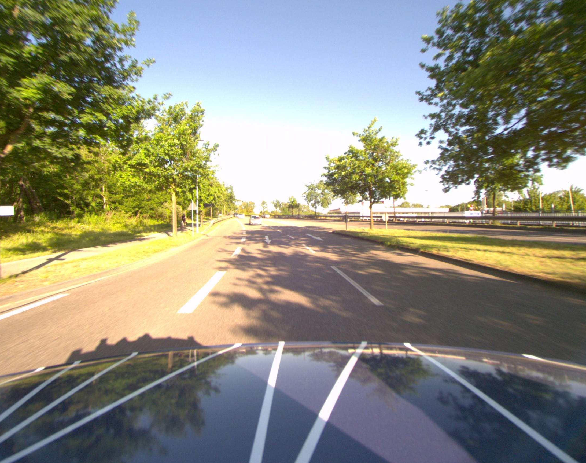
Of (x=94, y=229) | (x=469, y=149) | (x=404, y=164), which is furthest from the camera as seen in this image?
(x=94, y=229)

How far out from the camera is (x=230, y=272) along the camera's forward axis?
25.4ft

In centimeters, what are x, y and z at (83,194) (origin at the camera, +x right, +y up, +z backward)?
(-2241, 395, -2476)

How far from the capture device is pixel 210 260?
32.3 feet

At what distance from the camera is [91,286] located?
664 cm

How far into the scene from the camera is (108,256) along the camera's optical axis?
32.9 feet

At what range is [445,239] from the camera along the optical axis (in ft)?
41.0

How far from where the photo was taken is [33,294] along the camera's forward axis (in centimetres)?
550

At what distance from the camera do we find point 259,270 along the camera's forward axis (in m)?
7.86

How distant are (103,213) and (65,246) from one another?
66.1 feet

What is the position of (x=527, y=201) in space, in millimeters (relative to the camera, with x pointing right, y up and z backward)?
(33564, 4324, -36542)

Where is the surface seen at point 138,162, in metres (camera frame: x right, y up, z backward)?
(-8.48, 3.79, -12.80)

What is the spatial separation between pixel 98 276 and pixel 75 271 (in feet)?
3.45

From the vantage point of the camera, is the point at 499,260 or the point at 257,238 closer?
the point at 499,260

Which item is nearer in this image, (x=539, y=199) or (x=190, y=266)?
(x=190, y=266)

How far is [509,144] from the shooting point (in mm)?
8559

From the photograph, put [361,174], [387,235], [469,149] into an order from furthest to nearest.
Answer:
[361,174] > [387,235] > [469,149]

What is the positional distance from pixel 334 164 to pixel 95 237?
54.6 feet

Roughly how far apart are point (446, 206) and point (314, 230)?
2399 inches

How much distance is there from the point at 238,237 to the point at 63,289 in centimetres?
1338

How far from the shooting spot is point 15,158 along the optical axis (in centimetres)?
631

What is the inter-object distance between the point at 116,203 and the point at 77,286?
26.1 meters
